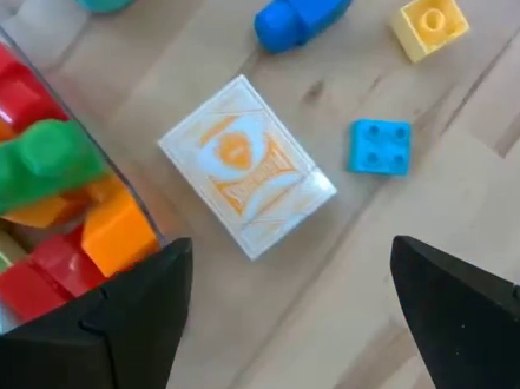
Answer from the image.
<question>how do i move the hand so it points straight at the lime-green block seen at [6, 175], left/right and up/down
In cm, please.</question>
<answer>The alignment correction needed for the lime-green block seen at [6, 175] in the gripper frame is 12.5 centimeters to the left and 0.1 centimeters up.</answer>
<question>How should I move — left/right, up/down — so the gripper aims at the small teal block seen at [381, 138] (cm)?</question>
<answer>For the TCP to aim directly at the small teal block seen at [381, 138], the required in-plane correction is 6.2 centimeters to the right and 0.4 centimeters up.</answer>
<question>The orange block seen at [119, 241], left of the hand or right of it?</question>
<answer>To line up with the orange block seen at [119, 241], the gripper must shift left.</answer>
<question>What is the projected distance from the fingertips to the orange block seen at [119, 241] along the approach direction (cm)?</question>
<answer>Moving straight along its axis, the tool tip reaches the level of the orange block seen at [119, 241] after 6.0 centimeters.</answer>
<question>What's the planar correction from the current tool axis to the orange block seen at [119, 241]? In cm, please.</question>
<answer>The sideways and vertical offset from the gripper's axis to the orange block seen at [119, 241] is 7.5 centimeters to the left and 2.9 centimeters down.</answer>
